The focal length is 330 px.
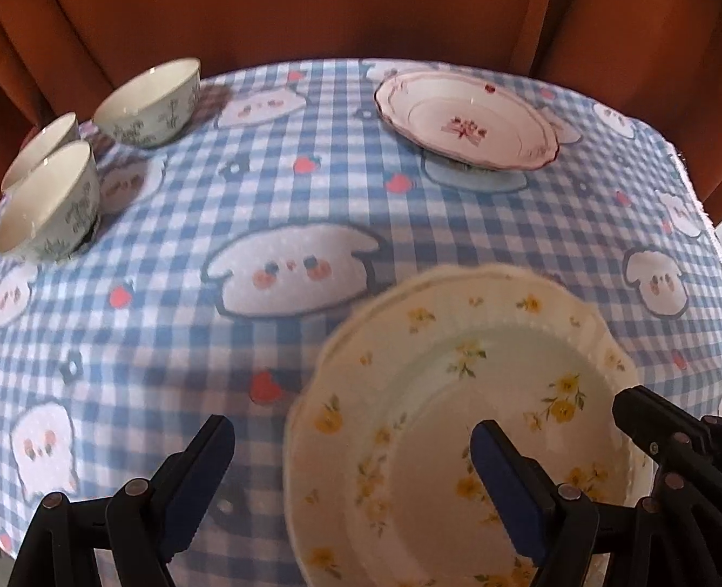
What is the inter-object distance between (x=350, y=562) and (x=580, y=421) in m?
0.142

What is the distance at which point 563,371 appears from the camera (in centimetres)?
15.5

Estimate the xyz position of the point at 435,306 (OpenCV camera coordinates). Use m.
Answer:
(0.037, 0.006, 0.161)

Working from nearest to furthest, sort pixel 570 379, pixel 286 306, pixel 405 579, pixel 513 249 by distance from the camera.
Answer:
pixel 405 579
pixel 570 379
pixel 286 306
pixel 513 249

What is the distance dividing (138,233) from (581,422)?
348 millimetres

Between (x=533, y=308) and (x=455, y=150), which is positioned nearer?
(x=533, y=308)

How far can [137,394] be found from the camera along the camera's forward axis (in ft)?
0.568

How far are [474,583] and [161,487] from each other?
15.4 cm

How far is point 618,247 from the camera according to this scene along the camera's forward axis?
243 mm

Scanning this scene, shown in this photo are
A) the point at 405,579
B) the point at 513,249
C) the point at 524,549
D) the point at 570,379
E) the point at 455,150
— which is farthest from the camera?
the point at 455,150

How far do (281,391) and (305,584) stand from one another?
0.115 meters

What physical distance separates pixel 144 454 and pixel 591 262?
1.183 feet

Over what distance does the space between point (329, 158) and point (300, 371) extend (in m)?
0.182

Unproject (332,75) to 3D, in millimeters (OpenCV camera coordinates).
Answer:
(-33, -276, 352)

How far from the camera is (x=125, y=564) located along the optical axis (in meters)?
0.035

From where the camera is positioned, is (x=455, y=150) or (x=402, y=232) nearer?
(x=402, y=232)

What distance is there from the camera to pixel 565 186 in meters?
0.274

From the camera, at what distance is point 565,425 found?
151 millimetres

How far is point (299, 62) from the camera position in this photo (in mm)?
355

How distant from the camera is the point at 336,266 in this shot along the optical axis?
0.719 ft

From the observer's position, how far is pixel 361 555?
11.1cm

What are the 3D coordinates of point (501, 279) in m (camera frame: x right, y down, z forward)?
(0.077, -0.009, 0.170)

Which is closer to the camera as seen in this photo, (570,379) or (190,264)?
(570,379)
